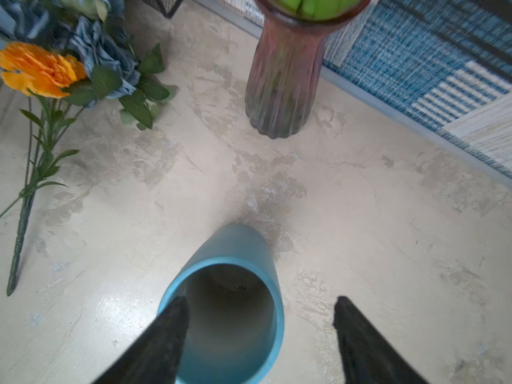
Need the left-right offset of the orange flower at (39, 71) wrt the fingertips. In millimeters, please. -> 226 millimeters left
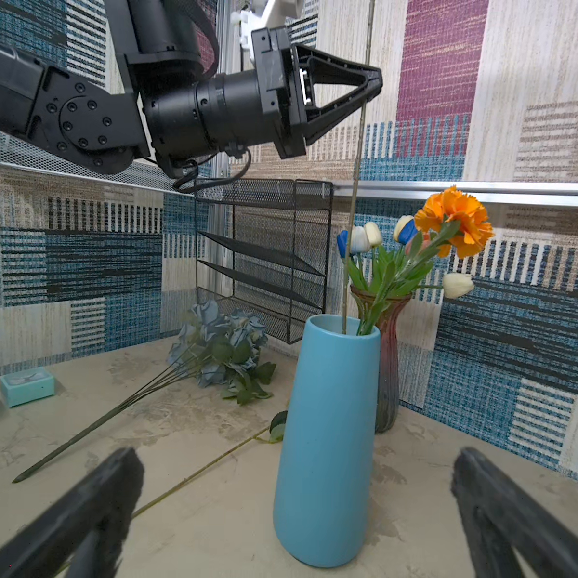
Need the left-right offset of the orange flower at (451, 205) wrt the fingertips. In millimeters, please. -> 161 millimeters right
